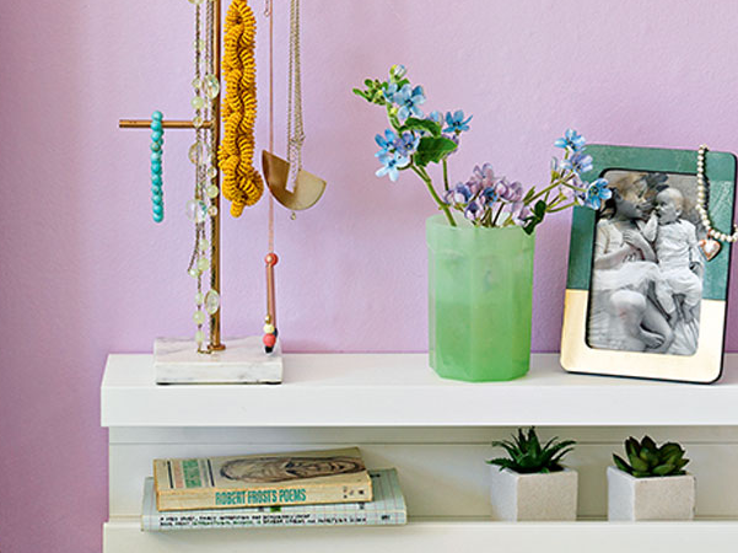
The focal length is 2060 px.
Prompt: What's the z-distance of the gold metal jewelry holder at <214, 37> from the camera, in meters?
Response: Looks like 1.707 meters.

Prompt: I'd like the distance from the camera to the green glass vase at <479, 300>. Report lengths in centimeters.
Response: 166.0 centimeters.

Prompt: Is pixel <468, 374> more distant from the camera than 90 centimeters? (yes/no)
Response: Yes.

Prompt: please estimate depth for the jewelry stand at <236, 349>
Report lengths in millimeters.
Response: Roughly 1692 millimeters from the viewpoint.

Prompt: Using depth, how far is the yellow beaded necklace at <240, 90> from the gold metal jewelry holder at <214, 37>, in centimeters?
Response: Estimated: 5.4 centimeters.

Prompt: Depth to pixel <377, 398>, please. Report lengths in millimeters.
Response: Depth: 1648 millimeters.

